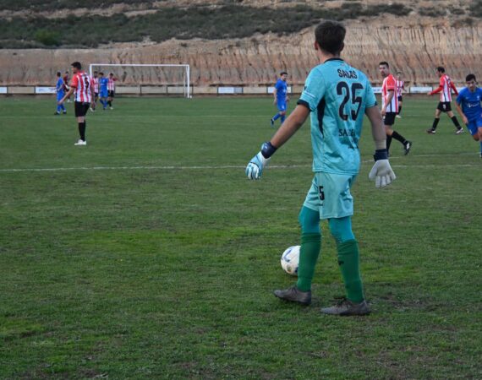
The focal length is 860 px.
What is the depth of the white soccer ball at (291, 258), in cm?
748.8
